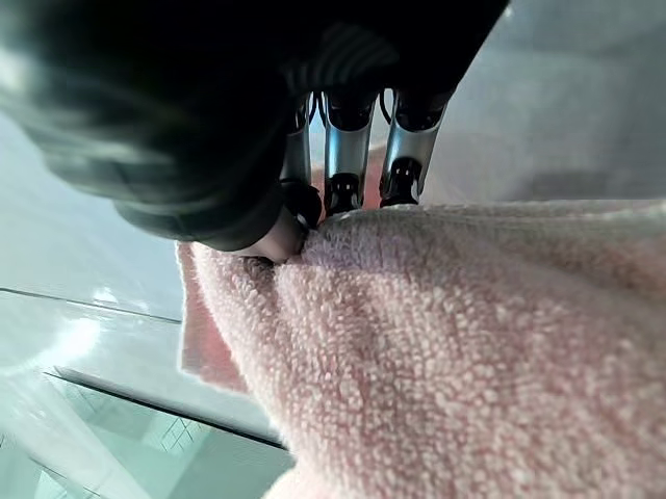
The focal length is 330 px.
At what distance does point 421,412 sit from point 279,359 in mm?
38

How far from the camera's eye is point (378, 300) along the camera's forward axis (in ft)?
0.29

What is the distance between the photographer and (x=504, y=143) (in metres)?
0.25

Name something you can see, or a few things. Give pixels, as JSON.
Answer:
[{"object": "cloth", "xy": [468, 344]}]

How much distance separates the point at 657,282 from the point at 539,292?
2.9 cm

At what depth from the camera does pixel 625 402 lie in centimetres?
6.4

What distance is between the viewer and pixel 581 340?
0.07 meters

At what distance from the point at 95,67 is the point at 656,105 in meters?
0.30

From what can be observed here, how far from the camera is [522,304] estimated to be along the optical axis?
0.280 feet

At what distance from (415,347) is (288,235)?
1.79 inches

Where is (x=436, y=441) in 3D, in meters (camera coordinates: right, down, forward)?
(0.028, 0.041, 0.077)

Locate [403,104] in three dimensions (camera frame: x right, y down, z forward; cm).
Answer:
(2.9, -5.4, 10.9)

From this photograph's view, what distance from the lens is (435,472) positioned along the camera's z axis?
0.07 m

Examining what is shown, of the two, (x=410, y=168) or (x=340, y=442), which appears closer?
(x=340, y=442)

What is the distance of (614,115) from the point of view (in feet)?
0.70

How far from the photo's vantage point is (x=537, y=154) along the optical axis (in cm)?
24.4

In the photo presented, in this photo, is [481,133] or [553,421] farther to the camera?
[481,133]

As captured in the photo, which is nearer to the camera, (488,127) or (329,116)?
(329,116)
